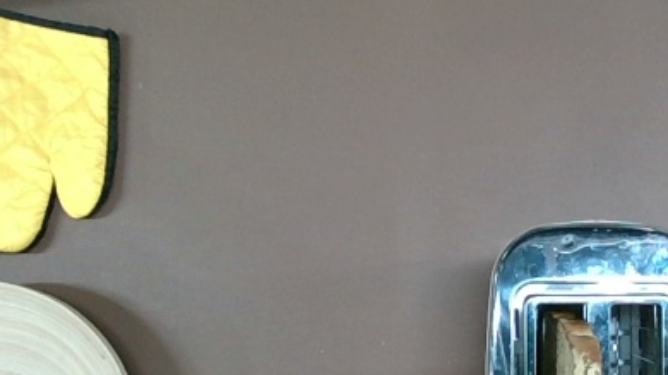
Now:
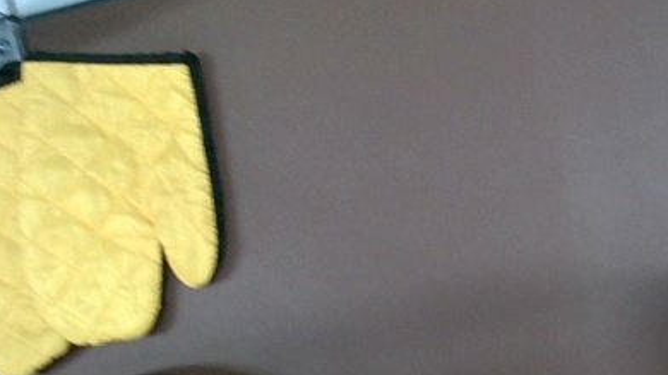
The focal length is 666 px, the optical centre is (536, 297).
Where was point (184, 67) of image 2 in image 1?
[104, 41]
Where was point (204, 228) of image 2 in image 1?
[95, 170]
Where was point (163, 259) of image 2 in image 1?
[53, 190]
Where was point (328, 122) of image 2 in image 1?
[217, 106]
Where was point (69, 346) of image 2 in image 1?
out of view
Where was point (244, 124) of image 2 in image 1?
[147, 95]
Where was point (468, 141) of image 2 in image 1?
[326, 140]
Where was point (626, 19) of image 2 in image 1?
[460, 72]
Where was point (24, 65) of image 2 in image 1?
out of view
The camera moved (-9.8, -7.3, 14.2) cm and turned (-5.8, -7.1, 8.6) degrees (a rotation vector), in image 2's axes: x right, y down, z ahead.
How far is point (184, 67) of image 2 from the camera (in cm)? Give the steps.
In image 1: (104, 41)
Lens distortion: too large to triangulate
Estimated depth ~ 50.2 cm
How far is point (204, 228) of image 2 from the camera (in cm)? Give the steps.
In image 1: (95, 170)
Lens distortion: small
With the camera's turn undone = (95, 170) rotated by (5.8, 7.1, -8.6) degrees = (180, 169)
Parallax in y = 169 - 228 = -59 px
Pixels from centre = 169 - 297 = -128 px
Depth = (focal length * move down - pixels from centre * move ahead) / parallax = (666 * (-7.3) - (-128) * 14.2) / (-59) = (-4861.8 - (-1817.6)) / (-59) = -3044.2 / (-59) = 51.6 cm
